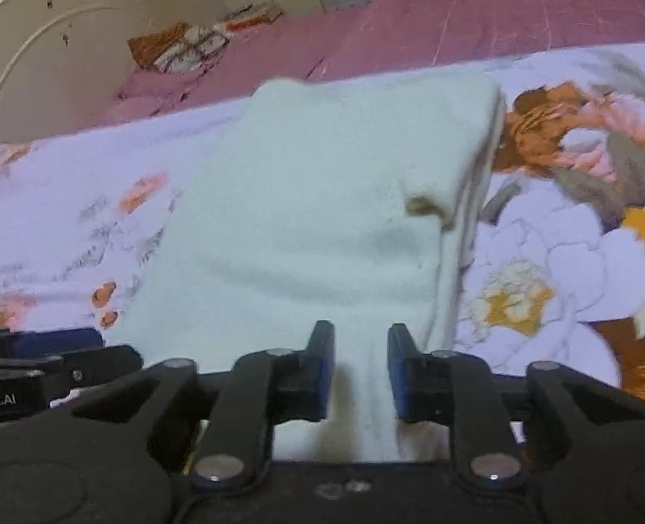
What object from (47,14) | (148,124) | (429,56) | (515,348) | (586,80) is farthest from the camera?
(47,14)

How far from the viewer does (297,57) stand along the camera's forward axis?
4.530 ft

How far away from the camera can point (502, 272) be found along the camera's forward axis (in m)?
0.21

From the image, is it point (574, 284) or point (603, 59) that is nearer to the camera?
point (574, 284)

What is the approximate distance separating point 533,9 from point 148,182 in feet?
3.82

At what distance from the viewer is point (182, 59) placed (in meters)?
1.69

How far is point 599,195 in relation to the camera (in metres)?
0.21

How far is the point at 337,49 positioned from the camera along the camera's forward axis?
1.27 metres

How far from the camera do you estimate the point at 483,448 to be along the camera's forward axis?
6.2 cm

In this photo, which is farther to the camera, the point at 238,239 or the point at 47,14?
the point at 47,14

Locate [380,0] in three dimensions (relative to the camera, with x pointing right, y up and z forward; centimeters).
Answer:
(20.0, 95.0, 150.6)

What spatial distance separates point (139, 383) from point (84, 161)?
20.25 inches

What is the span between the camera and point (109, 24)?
1.58 m

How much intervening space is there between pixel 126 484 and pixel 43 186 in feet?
1.85

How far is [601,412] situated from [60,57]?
1823 millimetres

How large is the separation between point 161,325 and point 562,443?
18.7 centimetres

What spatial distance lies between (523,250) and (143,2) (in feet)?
6.86

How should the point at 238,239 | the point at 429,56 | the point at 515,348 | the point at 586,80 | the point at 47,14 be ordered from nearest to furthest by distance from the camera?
the point at 515,348 → the point at 238,239 → the point at 586,80 → the point at 429,56 → the point at 47,14

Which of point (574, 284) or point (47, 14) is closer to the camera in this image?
point (574, 284)

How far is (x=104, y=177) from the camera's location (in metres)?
0.45

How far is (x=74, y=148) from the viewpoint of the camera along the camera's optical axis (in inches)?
21.91

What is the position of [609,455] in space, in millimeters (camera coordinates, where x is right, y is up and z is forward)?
(40, -29, 54)

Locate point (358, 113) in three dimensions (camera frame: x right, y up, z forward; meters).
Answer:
(0.021, 0.092, 0.279)
